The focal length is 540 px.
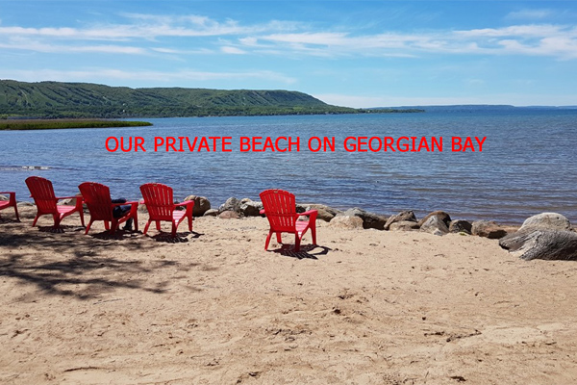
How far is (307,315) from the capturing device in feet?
16.8

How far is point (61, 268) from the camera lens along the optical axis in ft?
21.8

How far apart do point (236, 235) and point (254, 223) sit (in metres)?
1.60

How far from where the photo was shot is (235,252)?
768 cm

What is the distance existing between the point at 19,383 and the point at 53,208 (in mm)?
5905

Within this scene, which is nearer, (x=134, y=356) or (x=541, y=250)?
(x=134, y=356)

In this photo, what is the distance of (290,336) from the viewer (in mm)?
4594

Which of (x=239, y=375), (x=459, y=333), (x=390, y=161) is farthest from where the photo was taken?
(x=390, y=161)

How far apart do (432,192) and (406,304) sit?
1171cm

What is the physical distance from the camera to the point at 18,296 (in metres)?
5.50

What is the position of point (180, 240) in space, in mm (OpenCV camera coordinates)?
(-1717, 755, 8562)

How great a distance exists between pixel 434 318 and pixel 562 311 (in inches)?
52.4

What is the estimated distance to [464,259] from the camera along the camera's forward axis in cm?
752

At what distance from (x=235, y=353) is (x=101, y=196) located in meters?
5.14

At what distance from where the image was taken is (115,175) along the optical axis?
22.2 m

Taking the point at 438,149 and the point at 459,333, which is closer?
the point at 459,333

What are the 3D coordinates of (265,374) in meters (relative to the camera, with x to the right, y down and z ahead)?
(-0.16, 1.32, 3.90)

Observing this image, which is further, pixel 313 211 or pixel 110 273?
pixel 313 211

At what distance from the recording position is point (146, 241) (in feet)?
27.6

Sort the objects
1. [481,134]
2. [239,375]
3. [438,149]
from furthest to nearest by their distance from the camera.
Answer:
[481,134] → [438,149] → [239,375]

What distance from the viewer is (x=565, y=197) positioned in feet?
50.2

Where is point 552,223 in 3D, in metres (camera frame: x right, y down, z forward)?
(4.60, 0.54, 9.41)

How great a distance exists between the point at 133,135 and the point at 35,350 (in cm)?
6113
